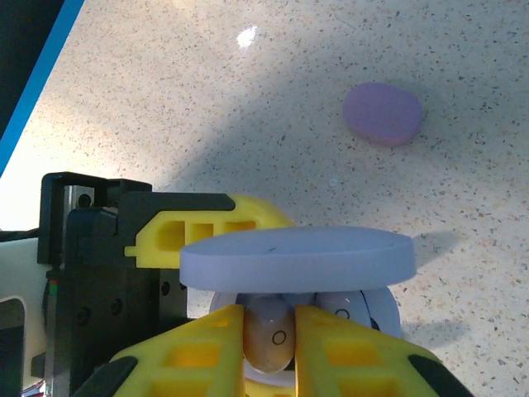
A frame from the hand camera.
How wide should I open the fingers to get around the matte purple oval case at column 382, row 113? Give it in m.
0.060 meters.
How much distance separates the camera from the matte purple oval case at column 382, row 113? Give it in m.
0.242 meters.
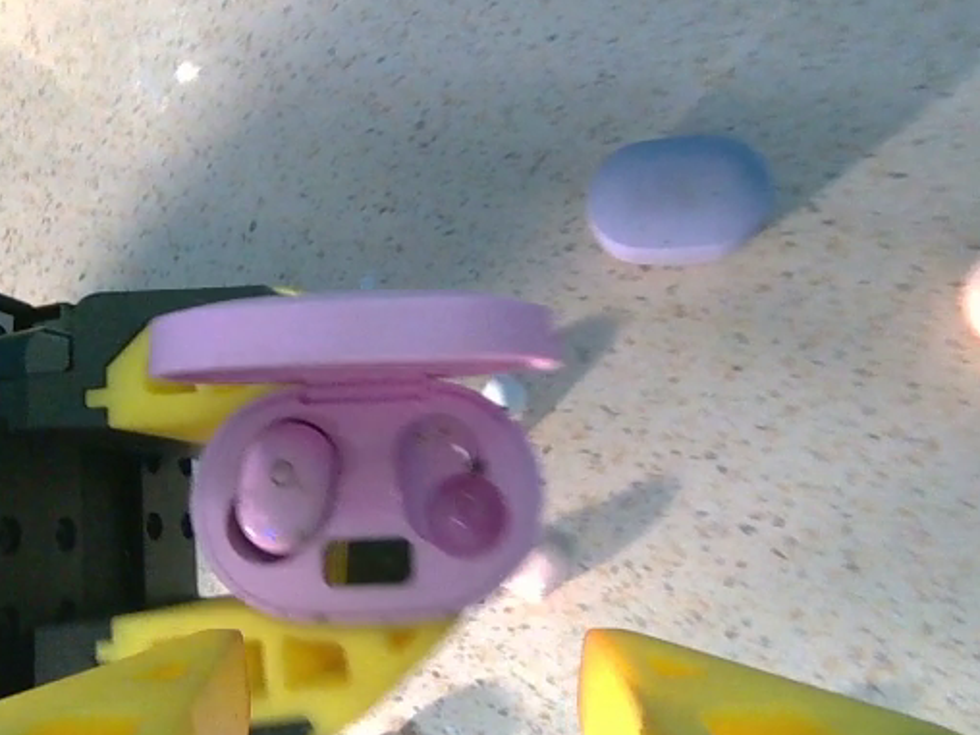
How wide should I open the fingers to get around the closed purple case at column 680, row 199? Give it in m.
0.060 meters.
How much distance separates the camera from the darker earbud at column 286, row 479? Give it in m.
0.122 meters.
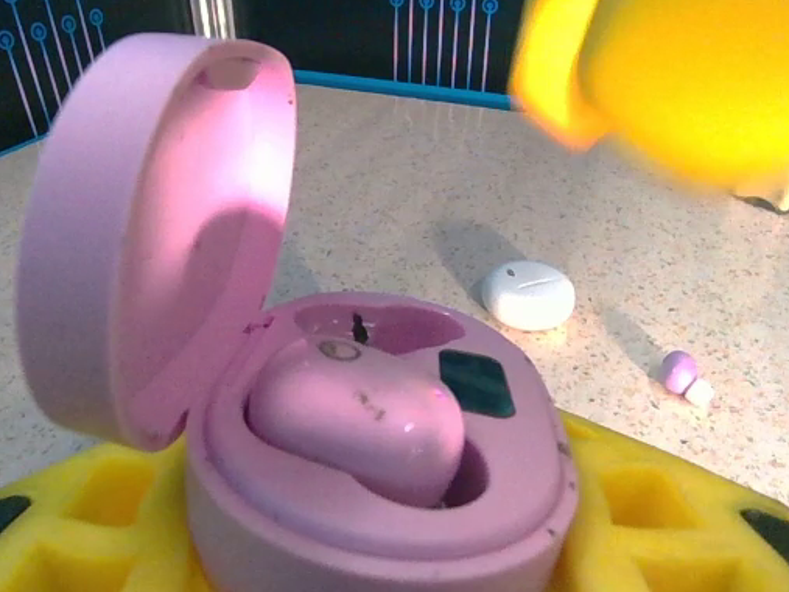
How wide should I open the fingers to get around the white case at column 529, row 295? Give it in m.
0.051 meters.
How much distance separates the camera from the white case at column 529, row 295? Give it in m.
0.317 meters.
